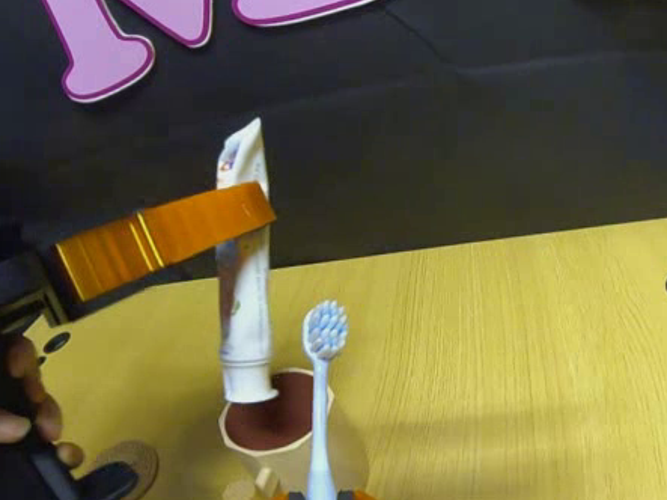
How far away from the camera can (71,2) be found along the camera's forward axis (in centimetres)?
37.4

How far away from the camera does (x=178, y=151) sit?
0.51 meters

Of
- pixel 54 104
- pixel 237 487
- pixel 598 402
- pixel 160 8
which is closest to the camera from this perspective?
pixel 237 487

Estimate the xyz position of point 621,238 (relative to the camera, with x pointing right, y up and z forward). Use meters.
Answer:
(0.311, 0.019, 0.460)

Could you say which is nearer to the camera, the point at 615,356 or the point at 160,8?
the point at 615,356

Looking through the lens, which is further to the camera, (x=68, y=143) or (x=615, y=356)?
(x=68, y=143)

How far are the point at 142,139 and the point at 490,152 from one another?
14.66 inches

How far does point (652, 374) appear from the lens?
29.5cm

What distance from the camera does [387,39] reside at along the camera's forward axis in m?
0.40

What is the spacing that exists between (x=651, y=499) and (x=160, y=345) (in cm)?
53.6

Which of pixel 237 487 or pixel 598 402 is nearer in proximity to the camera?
pixel 237 487

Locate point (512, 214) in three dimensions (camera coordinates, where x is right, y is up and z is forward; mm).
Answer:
(198, 46, 511)

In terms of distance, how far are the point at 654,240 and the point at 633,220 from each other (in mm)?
49

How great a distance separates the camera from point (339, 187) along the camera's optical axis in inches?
20.57

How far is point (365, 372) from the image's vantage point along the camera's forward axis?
41.0 centimetres

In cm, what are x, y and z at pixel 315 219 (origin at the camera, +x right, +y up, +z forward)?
(-2.1, 4.1, 56.0)

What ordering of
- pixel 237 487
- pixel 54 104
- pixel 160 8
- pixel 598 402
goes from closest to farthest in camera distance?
pixel 237 487
pixel 598 402
pixel 160 8
pixel 54 104

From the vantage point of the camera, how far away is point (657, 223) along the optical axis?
45.8 cm

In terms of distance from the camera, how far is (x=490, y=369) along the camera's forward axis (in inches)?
14.26

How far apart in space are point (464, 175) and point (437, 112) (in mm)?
84

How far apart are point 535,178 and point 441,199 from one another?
0.345 ft

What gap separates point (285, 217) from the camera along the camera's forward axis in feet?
1.86

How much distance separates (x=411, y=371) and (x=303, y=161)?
266mm
